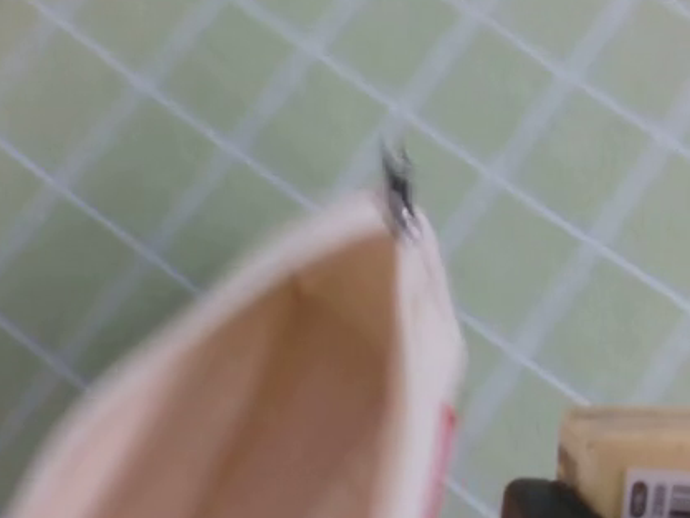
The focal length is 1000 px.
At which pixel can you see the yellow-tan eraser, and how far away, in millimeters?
(649,467), 106 millimeters

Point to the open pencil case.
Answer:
(245, 460)

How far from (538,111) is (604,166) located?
31mm

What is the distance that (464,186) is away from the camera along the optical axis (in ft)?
1.210

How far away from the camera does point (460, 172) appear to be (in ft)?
1.216

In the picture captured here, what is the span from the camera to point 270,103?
14.78 inches

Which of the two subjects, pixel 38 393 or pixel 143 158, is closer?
pixel 38 393

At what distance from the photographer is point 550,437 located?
33.7 cm

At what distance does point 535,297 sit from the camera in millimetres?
355

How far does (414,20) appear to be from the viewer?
392mm

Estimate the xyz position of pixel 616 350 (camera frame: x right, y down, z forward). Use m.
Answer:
(0.092, 0.031, 0.350)

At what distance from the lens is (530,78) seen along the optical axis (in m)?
0.386

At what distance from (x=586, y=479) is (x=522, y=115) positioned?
0.286 meters

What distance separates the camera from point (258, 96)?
37.6 centimetres

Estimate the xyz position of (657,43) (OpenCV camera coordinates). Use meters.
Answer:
(0.117, -0.081, 0.395)

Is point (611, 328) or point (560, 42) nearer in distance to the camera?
point (611, 328)

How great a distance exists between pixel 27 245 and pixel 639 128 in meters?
0.227

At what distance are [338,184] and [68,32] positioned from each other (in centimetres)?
12.0
